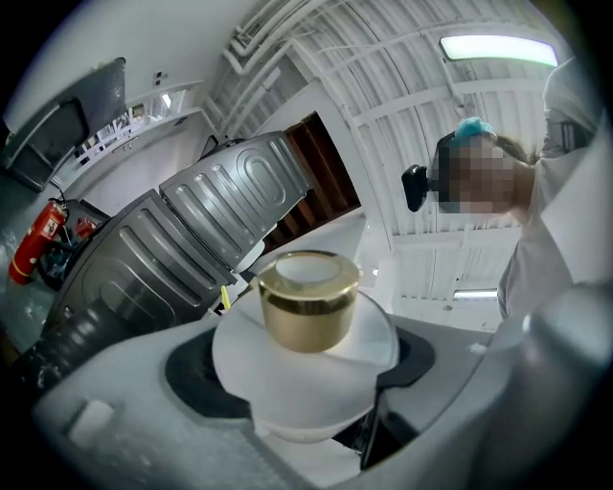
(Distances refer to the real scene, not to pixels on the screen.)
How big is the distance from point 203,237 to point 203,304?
0.925ft

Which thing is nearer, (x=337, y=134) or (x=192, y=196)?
(x=192, y=196)

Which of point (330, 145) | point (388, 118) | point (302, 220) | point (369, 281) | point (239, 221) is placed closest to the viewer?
point (239, 221)

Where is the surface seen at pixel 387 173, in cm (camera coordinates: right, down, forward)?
(97.8, -84.4, 151.1)

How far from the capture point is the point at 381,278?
2.049 meters

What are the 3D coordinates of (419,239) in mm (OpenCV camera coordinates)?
(1642, -55, 1795)

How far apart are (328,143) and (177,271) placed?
6.192 feet

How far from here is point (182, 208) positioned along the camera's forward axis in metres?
0.462

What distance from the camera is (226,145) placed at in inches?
24.76

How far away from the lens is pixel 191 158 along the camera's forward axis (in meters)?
2.053

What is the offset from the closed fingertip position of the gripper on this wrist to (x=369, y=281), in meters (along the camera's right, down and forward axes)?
(1.359, 0.780, 2.827)

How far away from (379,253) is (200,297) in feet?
7.607

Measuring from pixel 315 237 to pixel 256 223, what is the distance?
144.3 centimetres

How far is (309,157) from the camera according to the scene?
63.77 inches

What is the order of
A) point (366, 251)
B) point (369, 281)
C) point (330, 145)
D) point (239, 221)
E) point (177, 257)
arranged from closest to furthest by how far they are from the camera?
point (177, 257)
point (239, 221)
point (330, 145)
point (366, 251)
point (369, 281)

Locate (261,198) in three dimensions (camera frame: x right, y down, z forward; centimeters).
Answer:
(-24.2, -24.2, 73.8)

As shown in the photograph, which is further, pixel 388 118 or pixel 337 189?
pixel 337 189

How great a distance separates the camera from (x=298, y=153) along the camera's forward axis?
1.580 metres

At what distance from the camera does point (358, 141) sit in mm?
1220

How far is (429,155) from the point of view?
44.10 inches

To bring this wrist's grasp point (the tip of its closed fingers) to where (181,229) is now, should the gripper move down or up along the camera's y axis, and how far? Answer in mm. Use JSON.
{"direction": "up", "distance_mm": 110}

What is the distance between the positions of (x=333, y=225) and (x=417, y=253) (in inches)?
59.01

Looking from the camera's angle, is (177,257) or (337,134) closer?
(177,257)

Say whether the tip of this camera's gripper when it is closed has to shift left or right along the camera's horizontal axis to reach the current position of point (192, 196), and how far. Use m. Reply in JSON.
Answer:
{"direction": "left", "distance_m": 0.472}

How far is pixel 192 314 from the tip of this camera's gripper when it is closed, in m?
0.636

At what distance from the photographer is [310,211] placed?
204.5cm

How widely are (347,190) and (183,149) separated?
2840 mm
